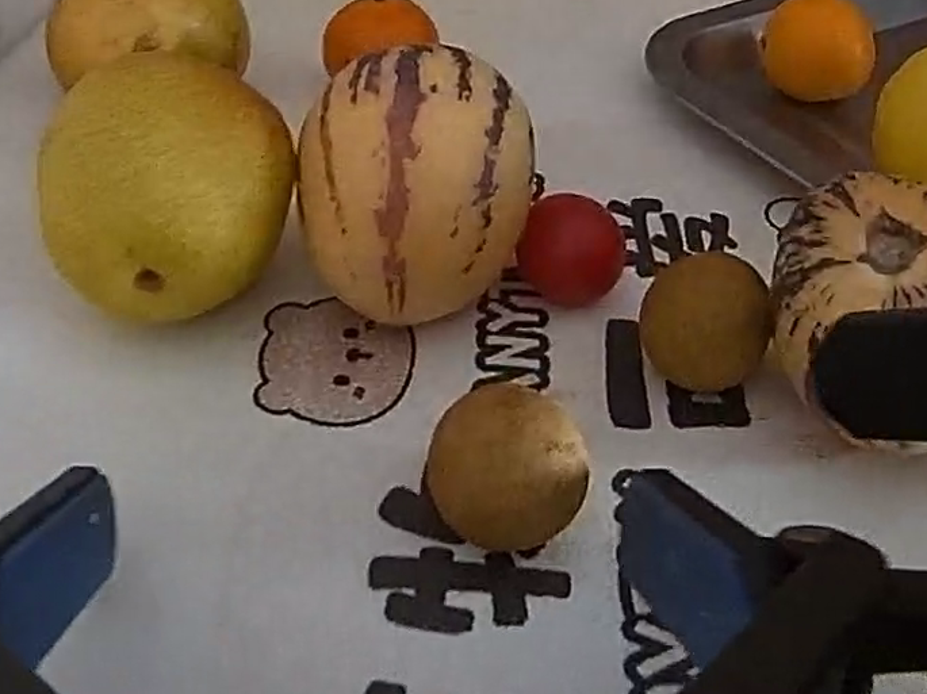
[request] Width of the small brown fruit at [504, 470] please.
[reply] ~1.1 in.
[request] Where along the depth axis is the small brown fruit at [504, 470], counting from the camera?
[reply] ~6.0 in.
